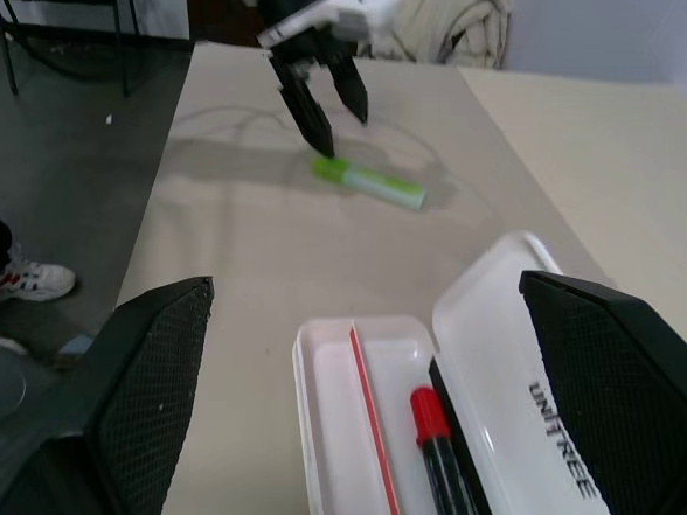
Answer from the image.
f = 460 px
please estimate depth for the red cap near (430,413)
25.2 cm.

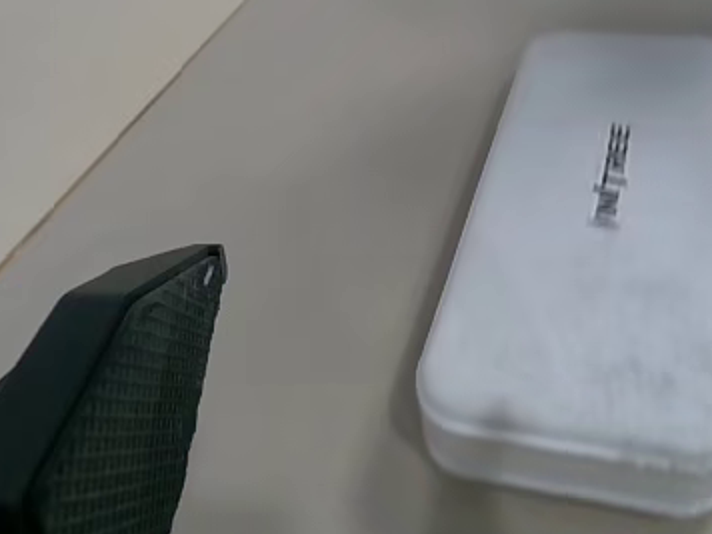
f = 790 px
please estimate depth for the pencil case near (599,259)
21.7 cm.

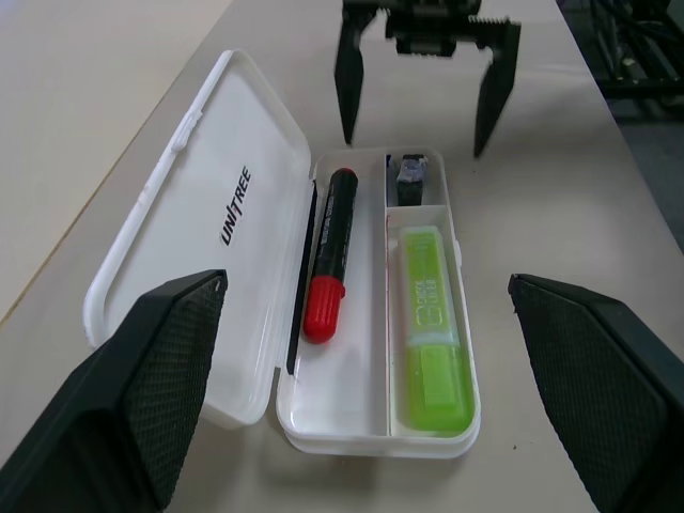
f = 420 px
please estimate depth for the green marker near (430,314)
20.7 cm.

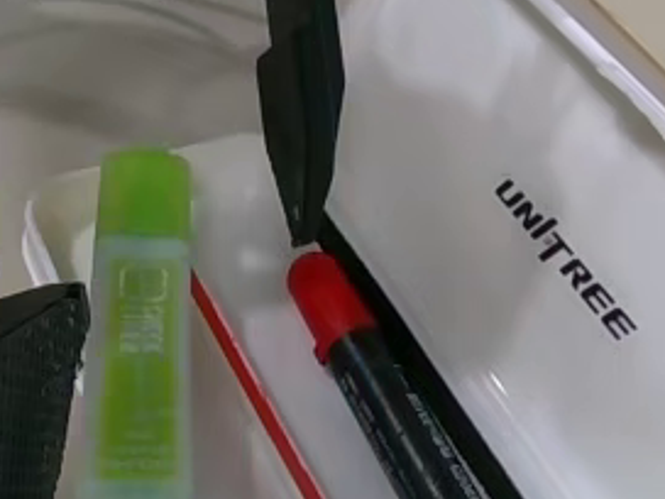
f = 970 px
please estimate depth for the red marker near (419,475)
23.9 cm.

